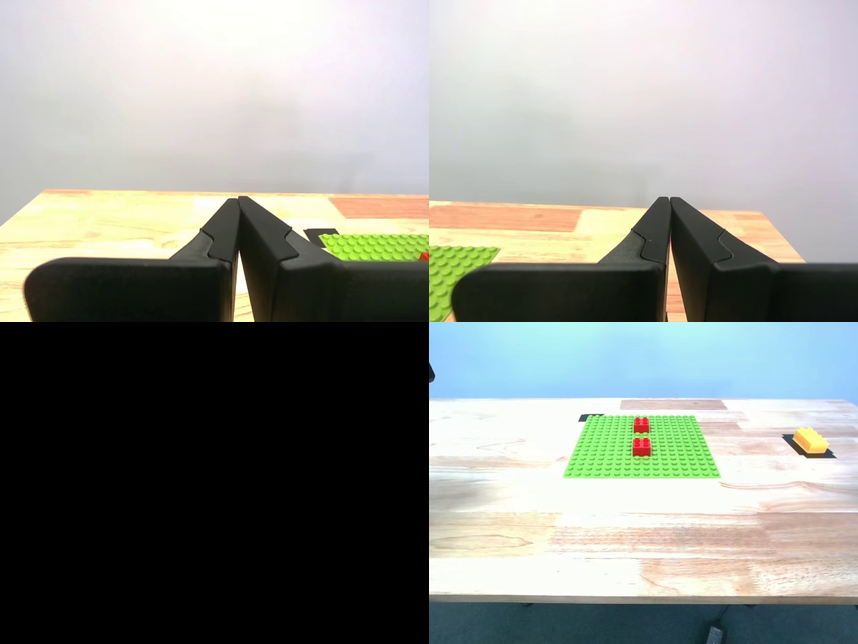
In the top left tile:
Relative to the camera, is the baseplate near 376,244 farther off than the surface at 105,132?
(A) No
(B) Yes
A
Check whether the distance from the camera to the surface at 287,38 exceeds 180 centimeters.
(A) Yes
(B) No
B
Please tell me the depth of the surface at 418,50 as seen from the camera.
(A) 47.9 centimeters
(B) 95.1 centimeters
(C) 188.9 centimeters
B
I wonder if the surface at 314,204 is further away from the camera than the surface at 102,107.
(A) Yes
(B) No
B
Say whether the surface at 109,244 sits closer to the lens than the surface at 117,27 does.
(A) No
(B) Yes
B
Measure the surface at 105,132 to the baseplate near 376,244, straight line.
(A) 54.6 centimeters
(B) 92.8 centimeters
B
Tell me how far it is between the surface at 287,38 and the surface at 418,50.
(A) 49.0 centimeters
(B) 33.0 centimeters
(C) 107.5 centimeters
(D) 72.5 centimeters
A
